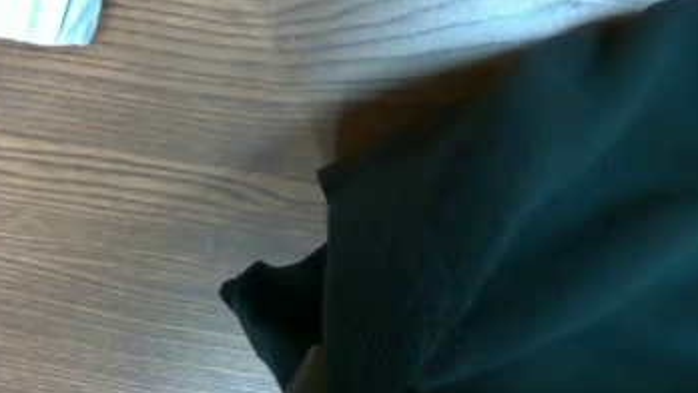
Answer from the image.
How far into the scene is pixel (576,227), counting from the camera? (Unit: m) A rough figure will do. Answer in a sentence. The camera is separated from pixel (576,227) by 0.32 meters.
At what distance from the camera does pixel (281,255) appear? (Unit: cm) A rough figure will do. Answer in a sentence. Looking through the camera, pixel (281,255) is about 38 centimeters away.
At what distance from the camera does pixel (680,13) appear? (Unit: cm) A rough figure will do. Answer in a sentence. Pixel (680,13) lies at roughly 34 centimeters from the camera.
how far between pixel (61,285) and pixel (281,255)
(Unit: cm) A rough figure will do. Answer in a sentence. distance from pixel (61,285) to pixel (281,255) is roughly 13 centimeters
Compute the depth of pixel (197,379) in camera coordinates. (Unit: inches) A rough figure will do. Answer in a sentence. The depth of pixel (197,379) is 16 inches.
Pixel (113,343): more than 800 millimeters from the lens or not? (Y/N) N
